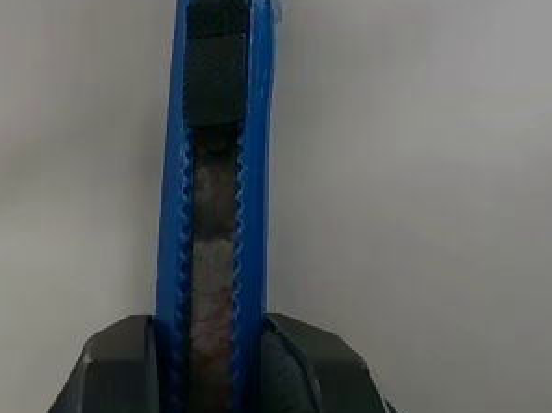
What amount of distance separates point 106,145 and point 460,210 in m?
0.05

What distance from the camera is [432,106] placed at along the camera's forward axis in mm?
113

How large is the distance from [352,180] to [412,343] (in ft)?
0.08

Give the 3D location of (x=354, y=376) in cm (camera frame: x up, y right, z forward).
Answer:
(-1.7, 0.8, 7.5)

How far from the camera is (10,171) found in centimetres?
11.4

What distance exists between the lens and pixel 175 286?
3.66 inches

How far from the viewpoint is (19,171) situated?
114mm

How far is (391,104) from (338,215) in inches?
0.73

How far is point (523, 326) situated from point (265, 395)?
0.04 m

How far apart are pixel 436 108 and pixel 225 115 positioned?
3.3 cm

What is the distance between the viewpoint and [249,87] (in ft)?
0.33

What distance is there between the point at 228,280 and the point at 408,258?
0.03 meters

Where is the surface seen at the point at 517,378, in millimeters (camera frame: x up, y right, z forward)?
(-23, 31, 100)

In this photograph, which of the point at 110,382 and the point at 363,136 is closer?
the point at 110,382

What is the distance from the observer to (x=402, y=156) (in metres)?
0.11

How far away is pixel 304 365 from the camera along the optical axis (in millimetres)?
76

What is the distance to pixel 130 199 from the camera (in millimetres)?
113

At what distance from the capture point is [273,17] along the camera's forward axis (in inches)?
4.38

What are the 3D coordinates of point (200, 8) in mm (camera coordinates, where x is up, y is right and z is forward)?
(28, -11, 106)
